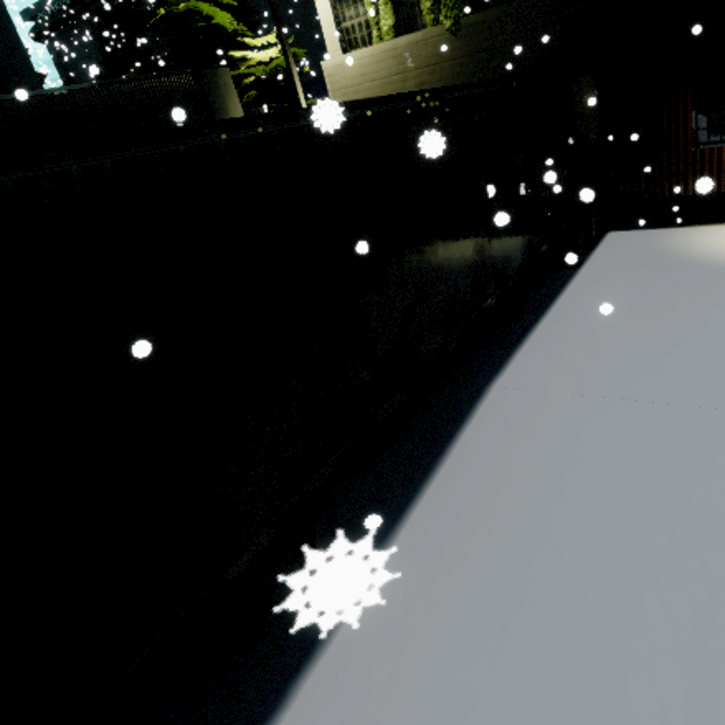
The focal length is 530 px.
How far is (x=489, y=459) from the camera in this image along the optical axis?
5909 millimetres

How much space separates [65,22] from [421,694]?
51.3 metres

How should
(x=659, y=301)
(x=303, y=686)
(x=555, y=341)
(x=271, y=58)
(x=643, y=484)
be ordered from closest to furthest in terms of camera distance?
(x=303, y=686), (x=643, y=484), (x=555, y=341), (x=659, y=301), (x=271, y=58)

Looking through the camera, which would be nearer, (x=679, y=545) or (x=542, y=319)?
(x=679, y=545)

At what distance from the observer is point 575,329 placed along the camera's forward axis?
26.9ft

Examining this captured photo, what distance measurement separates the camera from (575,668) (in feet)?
12.7

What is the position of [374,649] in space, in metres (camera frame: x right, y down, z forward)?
(0.12, 2.26, 4.43)

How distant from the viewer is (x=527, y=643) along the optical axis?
4103mm

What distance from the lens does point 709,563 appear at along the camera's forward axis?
4188 mm

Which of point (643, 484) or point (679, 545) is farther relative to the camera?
point (643, 484)

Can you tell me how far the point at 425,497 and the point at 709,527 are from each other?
259 cm

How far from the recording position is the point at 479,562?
4.82 meters

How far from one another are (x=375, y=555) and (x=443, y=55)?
15.0 meters

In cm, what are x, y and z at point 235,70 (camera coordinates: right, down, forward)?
(-356, -834, 1456)

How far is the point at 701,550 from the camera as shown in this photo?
4323 millimetres

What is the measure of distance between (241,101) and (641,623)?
15.4 meters

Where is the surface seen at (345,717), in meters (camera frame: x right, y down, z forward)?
(-0.09, 2.52, 4.06)

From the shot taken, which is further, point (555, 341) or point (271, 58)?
point (271, 58)

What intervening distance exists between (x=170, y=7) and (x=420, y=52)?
272 inches

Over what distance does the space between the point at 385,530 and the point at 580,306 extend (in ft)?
18.7

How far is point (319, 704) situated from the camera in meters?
4.19

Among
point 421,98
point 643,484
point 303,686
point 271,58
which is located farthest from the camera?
point 271,58

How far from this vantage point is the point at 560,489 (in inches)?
207
